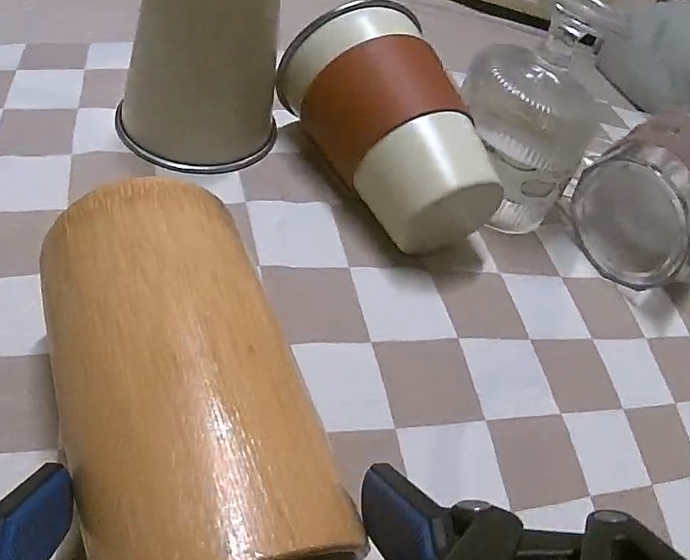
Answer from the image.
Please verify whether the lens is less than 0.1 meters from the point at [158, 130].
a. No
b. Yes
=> a.
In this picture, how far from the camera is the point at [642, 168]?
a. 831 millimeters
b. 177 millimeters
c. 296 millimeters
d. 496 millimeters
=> c.
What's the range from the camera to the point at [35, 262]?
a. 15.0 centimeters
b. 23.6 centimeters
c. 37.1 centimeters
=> b.
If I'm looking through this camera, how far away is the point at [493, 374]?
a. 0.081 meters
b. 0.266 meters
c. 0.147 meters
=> b.
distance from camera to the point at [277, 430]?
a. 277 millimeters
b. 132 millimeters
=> b.
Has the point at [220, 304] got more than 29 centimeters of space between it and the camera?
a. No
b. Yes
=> a.
